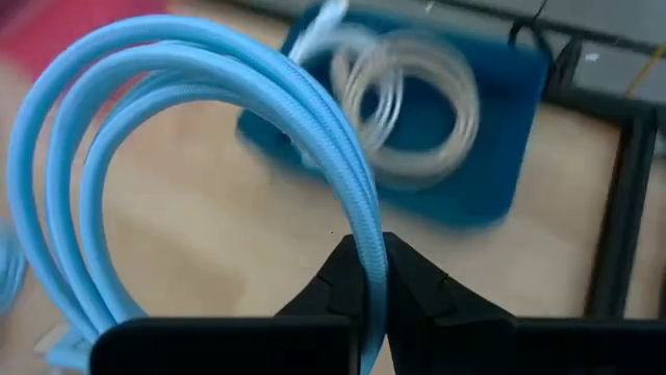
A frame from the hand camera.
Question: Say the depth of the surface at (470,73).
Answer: 13.9 in

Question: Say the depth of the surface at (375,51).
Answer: 14.1 in

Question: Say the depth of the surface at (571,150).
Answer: 13.9 in

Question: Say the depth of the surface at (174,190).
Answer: 15.2 in

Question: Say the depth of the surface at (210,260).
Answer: 13.7 in

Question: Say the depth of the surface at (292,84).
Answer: 3.4 in

